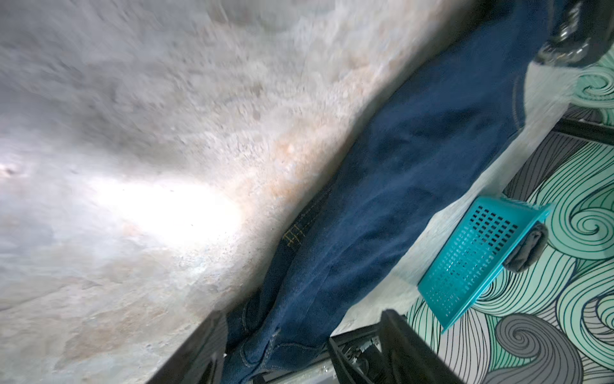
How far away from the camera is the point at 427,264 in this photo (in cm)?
53.7

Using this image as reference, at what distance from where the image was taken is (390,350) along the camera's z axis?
8.4 centimetres

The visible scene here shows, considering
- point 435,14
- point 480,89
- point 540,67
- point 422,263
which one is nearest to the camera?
point 435,14

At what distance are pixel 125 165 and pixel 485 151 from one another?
1.103 feet

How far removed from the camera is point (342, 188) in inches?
6.36

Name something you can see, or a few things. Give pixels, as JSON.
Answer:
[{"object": "denim", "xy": [382, 199]}]

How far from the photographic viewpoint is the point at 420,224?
0.264 m

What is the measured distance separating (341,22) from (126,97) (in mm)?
114

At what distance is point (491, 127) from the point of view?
227 millimetres

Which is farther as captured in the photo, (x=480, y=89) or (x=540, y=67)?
(x=540, y=67)

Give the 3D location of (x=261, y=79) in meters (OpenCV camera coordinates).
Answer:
(-0.023, -0.056, 0.113)

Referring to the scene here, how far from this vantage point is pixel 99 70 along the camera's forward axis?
0.268 feet

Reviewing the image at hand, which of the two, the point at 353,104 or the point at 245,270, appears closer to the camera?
the point at 353,104

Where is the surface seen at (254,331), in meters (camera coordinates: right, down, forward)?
(-0.042, 0.111, 0.186)

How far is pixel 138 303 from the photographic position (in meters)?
0.141

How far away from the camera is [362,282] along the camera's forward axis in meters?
0.265

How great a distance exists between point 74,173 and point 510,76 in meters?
0.311

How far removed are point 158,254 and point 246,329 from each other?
0.338ft
